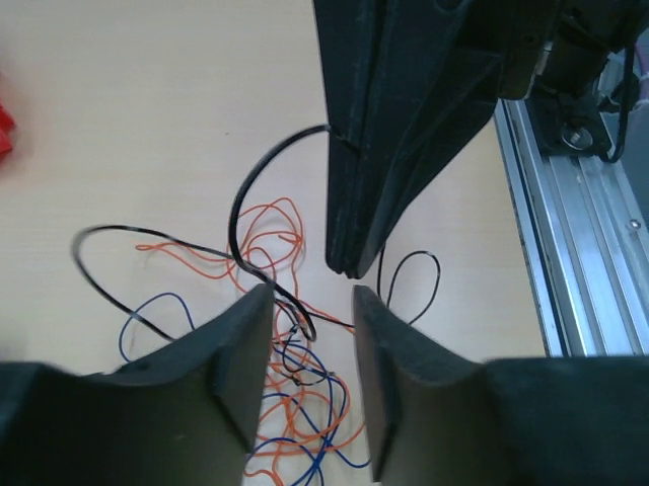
How far away from the viewer does pixel (438,362) sit? Use inches.
3.0 inches
How far away from the viewer does pixel (260,31) sit? Use inches.
18.3 inches
How far away from the viewer does pixel (576,63) sit? Use inches.
14.9 inches
How far away from the viewer does pixel (412,91) sit? Use inches.
3.7 inches
How far away from the viewer does pixel (481,230) sit? Use inches.
13.9 inches
How far away from the viewer does pixel (288,469) sit? Use inches.
10.5 inches
